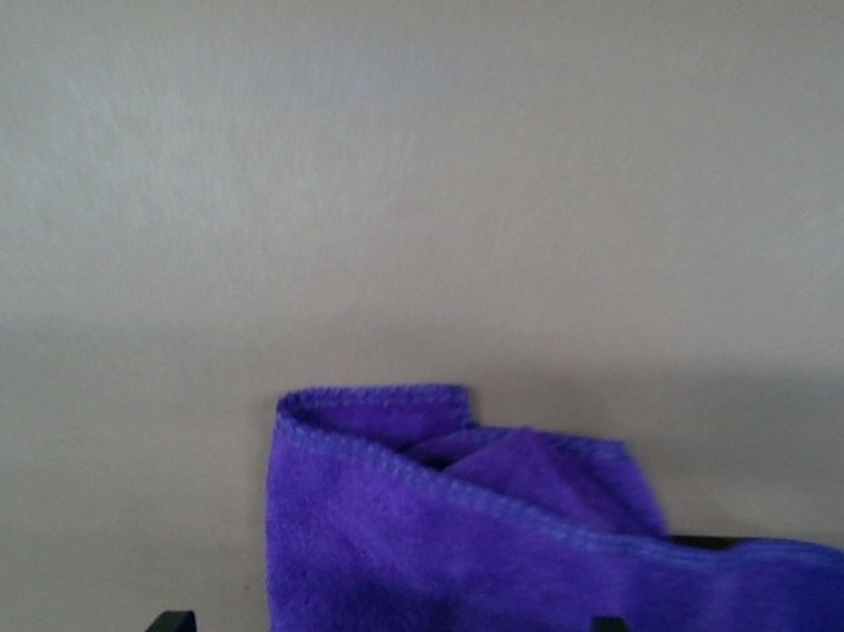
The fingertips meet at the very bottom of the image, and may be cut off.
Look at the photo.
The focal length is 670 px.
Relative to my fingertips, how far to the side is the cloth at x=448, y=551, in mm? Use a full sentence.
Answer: Lining my fingers up with the cloth at x=448, y=551 takes a sideways move of 12 mm right.
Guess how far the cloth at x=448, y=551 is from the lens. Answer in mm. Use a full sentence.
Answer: Along the camera's viewing axis, the cloth at x=448, y=551 is 179 mm out.
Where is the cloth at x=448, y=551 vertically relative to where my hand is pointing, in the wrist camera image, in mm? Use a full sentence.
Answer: Relative to where the jaws point in the wrist view, the cloth at x=448, y=551 is 13 mm up.
